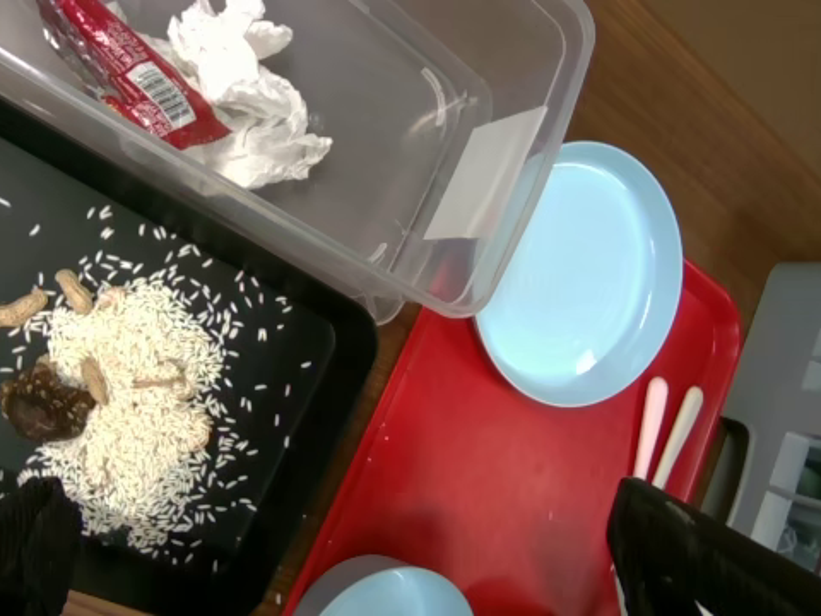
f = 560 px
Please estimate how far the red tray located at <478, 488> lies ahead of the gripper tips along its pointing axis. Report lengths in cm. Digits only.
22.2

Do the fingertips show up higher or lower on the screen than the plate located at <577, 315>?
lower

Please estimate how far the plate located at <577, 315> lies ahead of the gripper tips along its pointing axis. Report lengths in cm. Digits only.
29.9

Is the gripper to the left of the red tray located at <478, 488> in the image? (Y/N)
Y

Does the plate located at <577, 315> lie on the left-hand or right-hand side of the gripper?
right

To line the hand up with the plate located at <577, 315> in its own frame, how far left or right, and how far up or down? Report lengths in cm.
17.3 to the right, 11.3 down

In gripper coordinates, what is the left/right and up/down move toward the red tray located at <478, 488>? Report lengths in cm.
9.3 to the right, 21.0 down

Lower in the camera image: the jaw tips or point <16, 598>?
point <16, 598>

